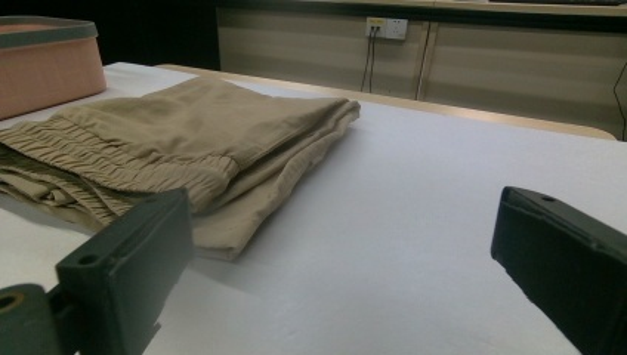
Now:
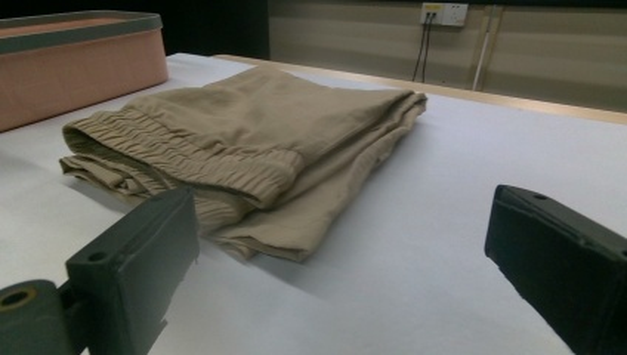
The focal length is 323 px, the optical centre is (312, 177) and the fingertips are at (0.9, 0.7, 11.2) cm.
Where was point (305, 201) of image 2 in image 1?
[239, 204]
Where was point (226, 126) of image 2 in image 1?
[164, 135]
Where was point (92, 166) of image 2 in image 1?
[13, 178]
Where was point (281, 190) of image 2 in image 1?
[215, 194]
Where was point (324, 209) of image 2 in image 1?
[254, 209]
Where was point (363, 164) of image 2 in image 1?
[294, 167]
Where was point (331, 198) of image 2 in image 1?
[263, 200]
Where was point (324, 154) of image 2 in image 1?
[259, 159]
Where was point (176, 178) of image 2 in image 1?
[107, 187]
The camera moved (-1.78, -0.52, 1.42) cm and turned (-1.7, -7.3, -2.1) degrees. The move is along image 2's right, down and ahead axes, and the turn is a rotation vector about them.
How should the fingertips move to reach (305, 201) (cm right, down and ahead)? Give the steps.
Match in image 1: (239, 204)
Lens distortion: small
With the camera's turn undone = (239, 204) rotated by (1.7, 7.3, 2.1) degrees = (281, 192)
Shift in x = 281 - 305 = -24 px
Pixels from centre = 281 - 312 = -31 px
Depth = (focal length * move right - pixels from centre * move ahead) / shift = (323 * (-1.78) - (-31) * 1.42) / (-24) = (-574.94 - (-44.02)) / (-24) = -530.92 / (-24) = 22.1 cm
Right of the camera = (x - centre x) * depth / focal length = (305 - 312) * 22.1 / 323 = -0.5 cm
Down from the camera = (y - centre y) * depth / focal length = (201 - 177) * 22.1 / 323 = 1.6 cm
Offset = (right, down, depth) - fingertips = (-0.5, 1.6, 22.1) - (0.9, 0.7, 11.2) = (-1.4, 0.9, 10.9) cm
Between the fingers? no
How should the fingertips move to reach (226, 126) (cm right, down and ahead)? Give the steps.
Match in image 1: (164, 135)
Lens distortion: small, but the shift is too small to rely on once the turn is undone
Estimated depth ≈ 28.4 cm
Right of the camera = (x - centre x) * depth / focal length = (226 - 312) * 28.4 / 323 = -7.6 cm
Down from the camera = (y - centre y) * depth / focal length = (126 - 177) * 28.4 / 323 = -4.5 cm
Offset = (right, down, depth) - fingertips = (-7.6, -4.5, 28.4) - (0.9, 0.7, 11.2) = (-8.5, -5.2, 17.2) cm
Between the fingers? no
